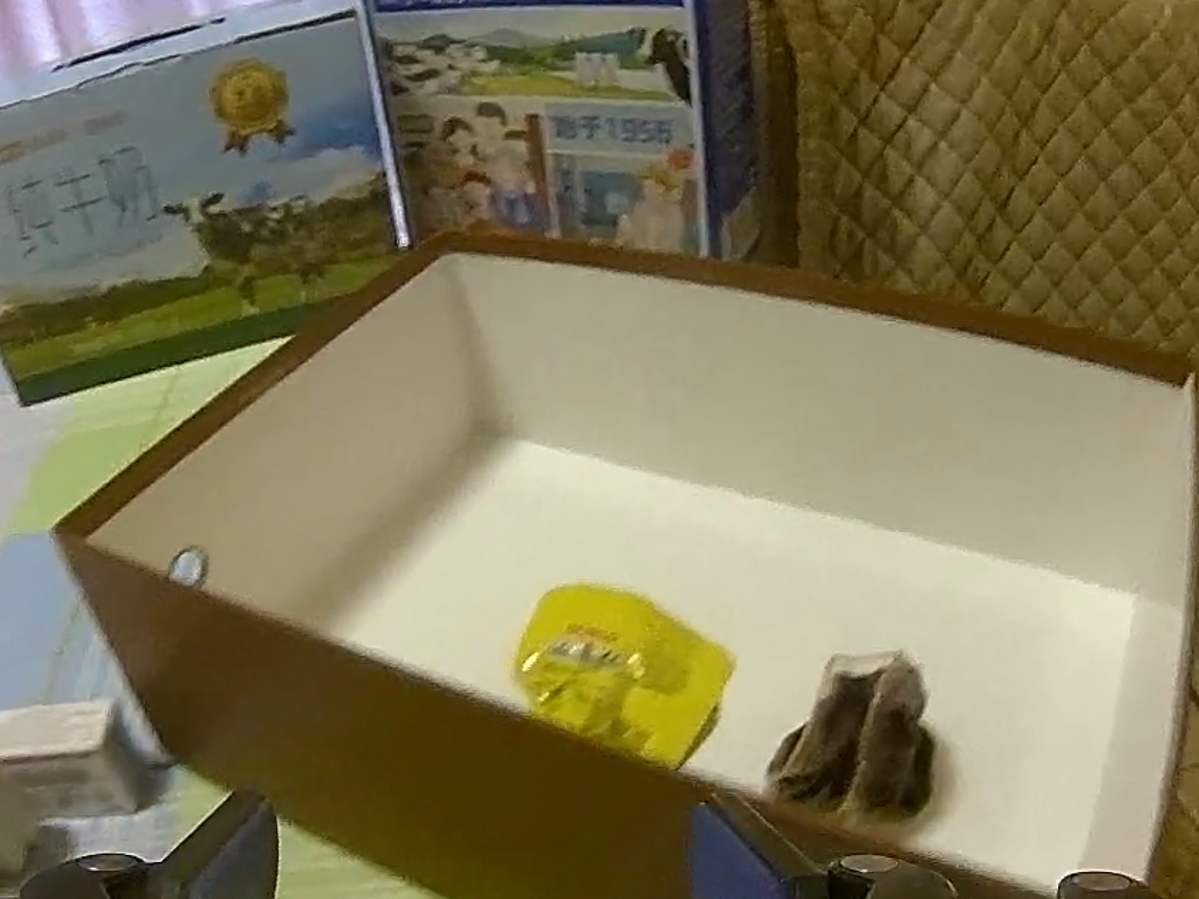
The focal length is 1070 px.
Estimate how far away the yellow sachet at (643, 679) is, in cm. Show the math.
Actual size ≈ 8.1 cm
Opposite edges: (524, 629), (719, 712)
Size in pixels = √((719 - 524)² + (712 - 629)²) = 212 px
Depth = focal length × actual size / size in pixels = 1070 × 8.1 / 212 = 40.9 cm
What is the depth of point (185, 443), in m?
0.386
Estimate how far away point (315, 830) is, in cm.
37.1
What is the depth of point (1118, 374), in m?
0.344
